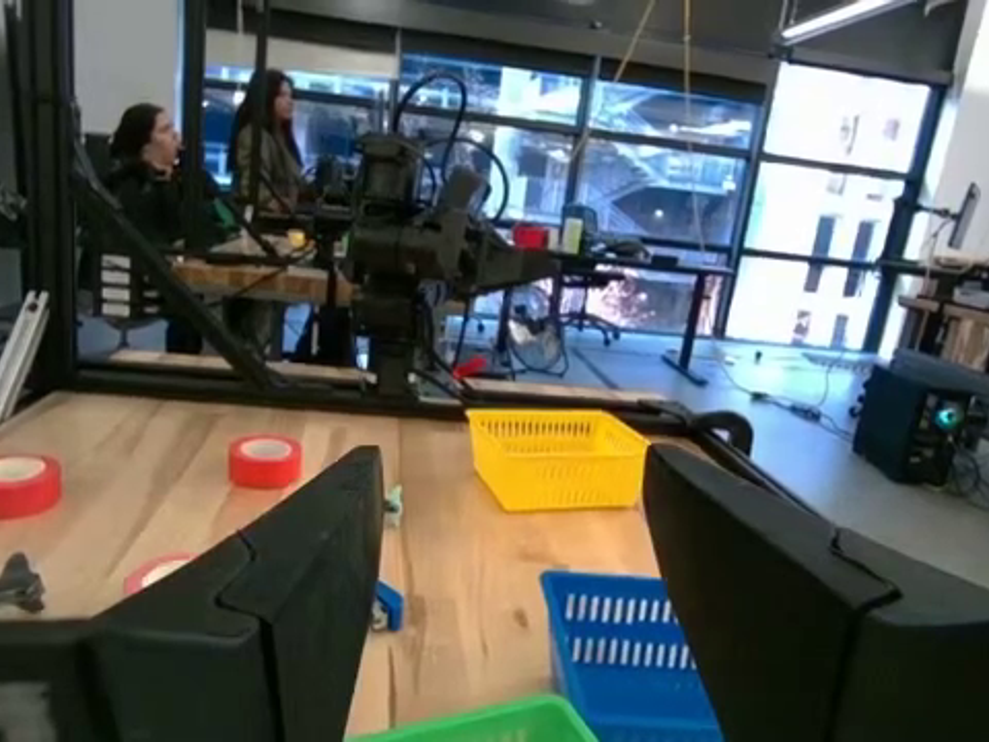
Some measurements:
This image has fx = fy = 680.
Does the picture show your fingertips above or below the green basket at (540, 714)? Above.
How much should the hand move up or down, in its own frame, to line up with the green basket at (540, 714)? Down: 16.9 cm.
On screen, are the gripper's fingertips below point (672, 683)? No.
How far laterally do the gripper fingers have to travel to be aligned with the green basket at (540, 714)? Right: 1.9 cm.
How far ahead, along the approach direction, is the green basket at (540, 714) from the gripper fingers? 10.8 cm.
